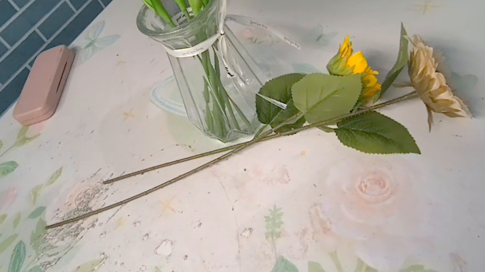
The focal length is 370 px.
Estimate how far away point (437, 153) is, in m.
0.40
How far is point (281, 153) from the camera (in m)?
0.46
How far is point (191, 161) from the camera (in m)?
0.50
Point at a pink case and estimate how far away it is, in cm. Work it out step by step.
Pixel: (41, 94)
Edges: (28, 124), (63, 45)
Apparent size = √((63 - 28)² + (124 - 45)²) = 86 px
Actual size ≈ 15.7 cm
Depth = focal length × actual size / apparent size = 370 × 15.7 / 86 = 67.5 cm
